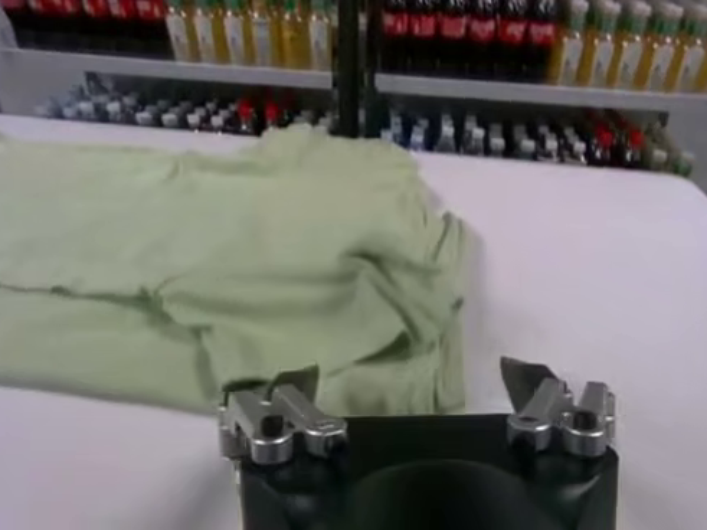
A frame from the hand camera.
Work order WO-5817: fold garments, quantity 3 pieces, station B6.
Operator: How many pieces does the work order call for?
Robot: 3 pieces
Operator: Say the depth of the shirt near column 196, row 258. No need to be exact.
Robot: 368 millimeters
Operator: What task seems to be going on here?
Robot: A gripper seems to be about to handle or fold a piece of fabric on a table.
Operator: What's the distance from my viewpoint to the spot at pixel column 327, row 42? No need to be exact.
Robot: 1202 millimeters
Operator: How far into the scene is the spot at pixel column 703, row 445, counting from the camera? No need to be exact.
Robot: 228 millimeters
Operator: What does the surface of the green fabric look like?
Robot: It is a plain, solid light green with wrinkles and folds.
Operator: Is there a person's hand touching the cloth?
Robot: No, there is no hand in view.
